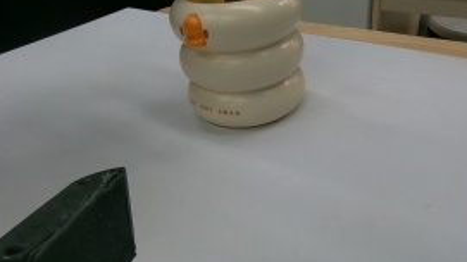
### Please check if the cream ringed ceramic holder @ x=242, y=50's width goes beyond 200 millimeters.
no

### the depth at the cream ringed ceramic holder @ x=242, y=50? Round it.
approx. 27 centimeters

